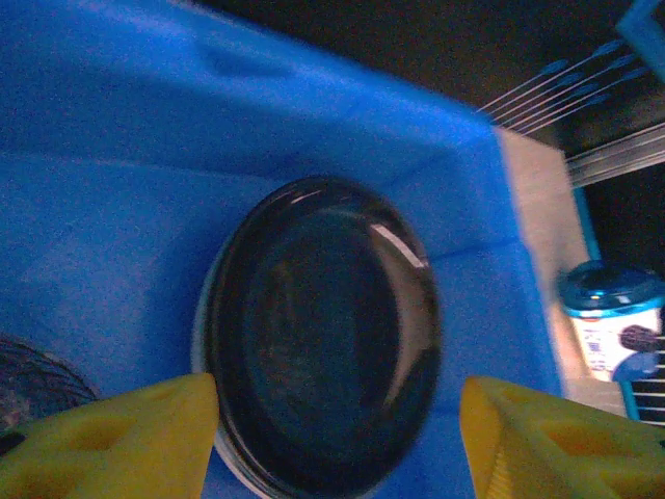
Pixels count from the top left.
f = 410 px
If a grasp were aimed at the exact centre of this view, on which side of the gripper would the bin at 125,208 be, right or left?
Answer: left
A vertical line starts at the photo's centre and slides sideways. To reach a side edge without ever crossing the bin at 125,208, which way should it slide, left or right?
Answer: right
